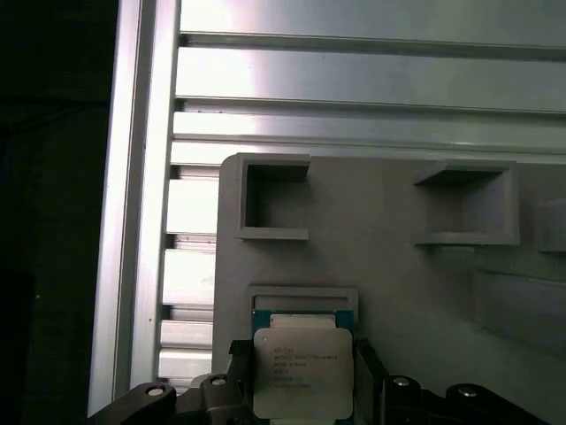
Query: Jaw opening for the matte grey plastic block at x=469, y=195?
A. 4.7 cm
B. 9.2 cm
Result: A. 4.7 cm
